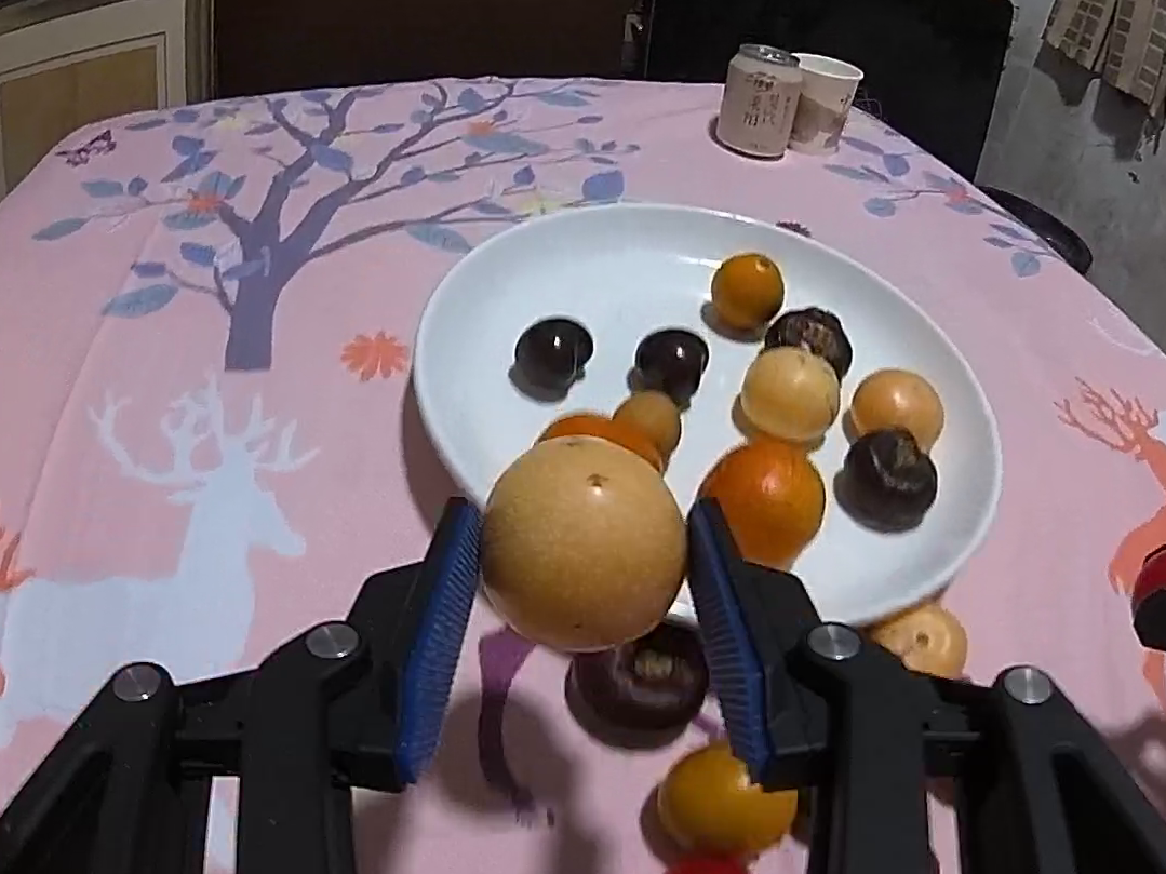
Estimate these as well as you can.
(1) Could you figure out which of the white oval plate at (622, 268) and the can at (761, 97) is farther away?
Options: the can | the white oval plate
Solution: the can
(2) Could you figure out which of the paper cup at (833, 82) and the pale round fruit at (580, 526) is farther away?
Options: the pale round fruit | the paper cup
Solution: the paper cup
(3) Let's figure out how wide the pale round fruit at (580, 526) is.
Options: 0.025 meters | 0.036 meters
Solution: 0.036 meters
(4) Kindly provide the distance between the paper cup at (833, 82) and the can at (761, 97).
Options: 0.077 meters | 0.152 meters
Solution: 0.077 meters
